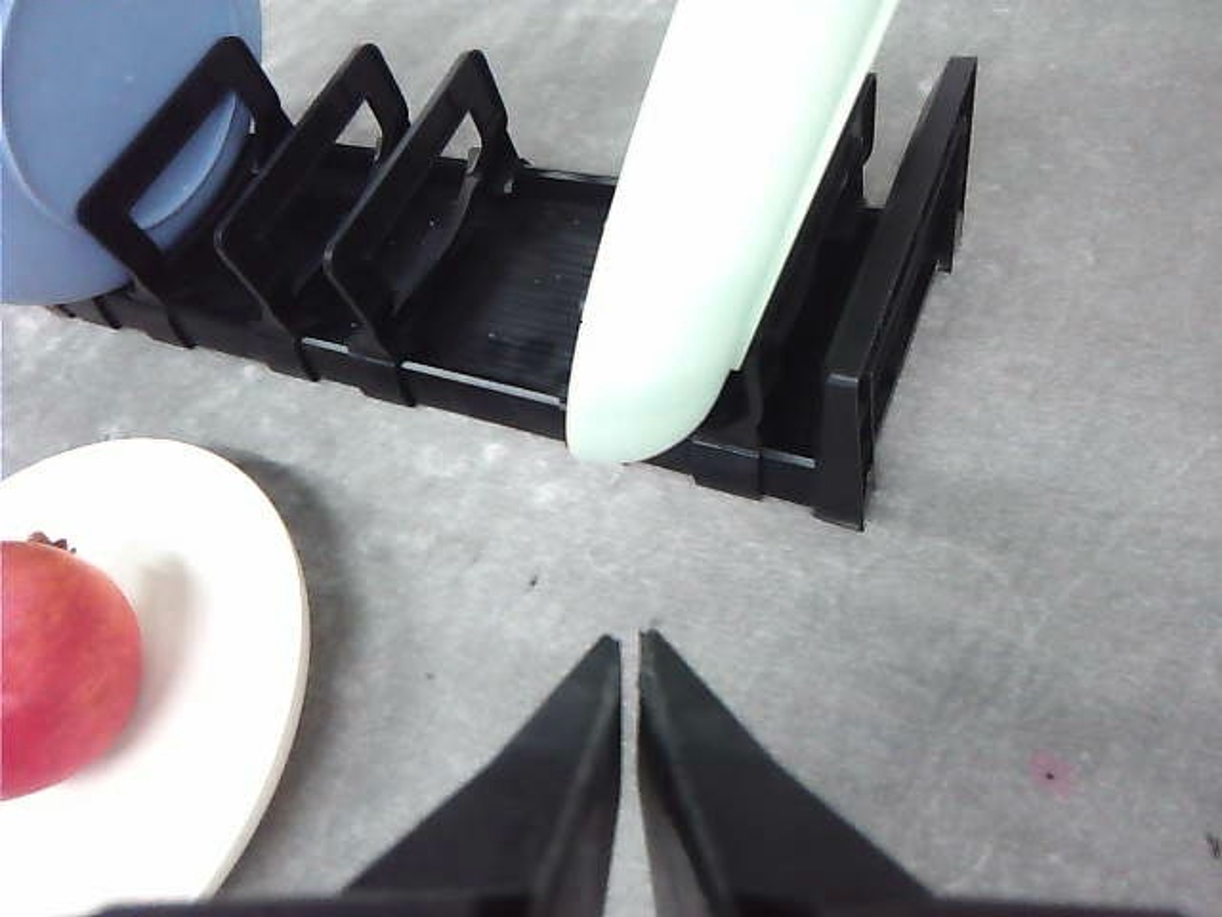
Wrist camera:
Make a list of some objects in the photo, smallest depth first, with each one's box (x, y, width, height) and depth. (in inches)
white plate: [567, 0, 332, 462]; 5.6 in
red pomegranate: [0, 535, 141, 264]; 10.1 in
blue plate: [0, 0, 262, 304]; 11.9 in
white plate: [0, 439, 309, 478]; 12.6 in
black dish rack: [55, 38, 921, 491]; 13.2 in

